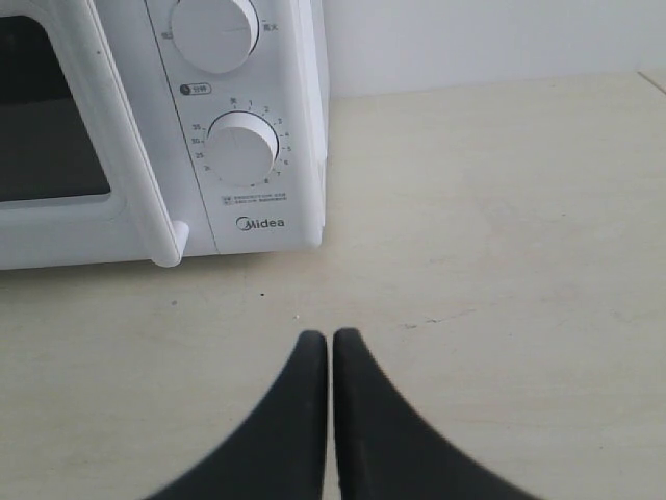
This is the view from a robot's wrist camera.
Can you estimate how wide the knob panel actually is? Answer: 4.7 centimeters
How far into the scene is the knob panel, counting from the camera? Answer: 32.7 centimeters
